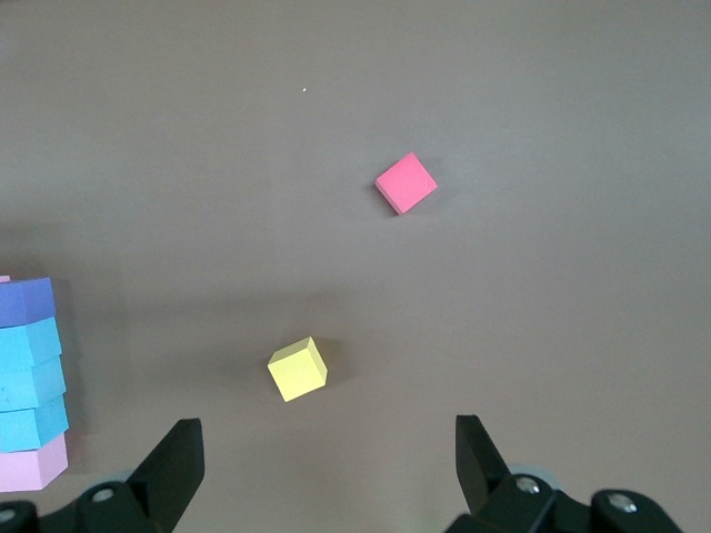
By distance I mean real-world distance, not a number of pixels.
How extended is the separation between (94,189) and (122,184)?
43mm

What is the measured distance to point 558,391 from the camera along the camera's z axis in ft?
2.165

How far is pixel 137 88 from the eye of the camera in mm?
615

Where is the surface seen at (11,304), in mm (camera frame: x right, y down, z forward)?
(-478, 50, 587)

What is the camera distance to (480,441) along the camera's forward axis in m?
0.126

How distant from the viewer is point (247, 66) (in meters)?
0.611

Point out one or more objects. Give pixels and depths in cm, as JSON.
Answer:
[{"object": "red cube", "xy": [407, 183], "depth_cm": 57.5}, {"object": "loose yellow cube", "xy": [297, 370], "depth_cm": 59.9}]

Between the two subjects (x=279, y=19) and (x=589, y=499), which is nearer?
(x=279, y=19)

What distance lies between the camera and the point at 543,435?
0.668 meters

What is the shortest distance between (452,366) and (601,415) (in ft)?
0.813

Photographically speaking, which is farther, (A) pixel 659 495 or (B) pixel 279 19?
(A) pixel 659 495

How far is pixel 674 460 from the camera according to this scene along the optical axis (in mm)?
671

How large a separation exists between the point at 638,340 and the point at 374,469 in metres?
0.452

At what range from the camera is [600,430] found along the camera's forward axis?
666 millimetres

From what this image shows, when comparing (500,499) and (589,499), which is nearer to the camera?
(500,499)

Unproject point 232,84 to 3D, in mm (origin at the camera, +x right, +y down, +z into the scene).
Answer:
(-180, -264, 614)

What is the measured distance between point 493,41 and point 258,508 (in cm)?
79.4

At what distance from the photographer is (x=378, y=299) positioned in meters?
0.646
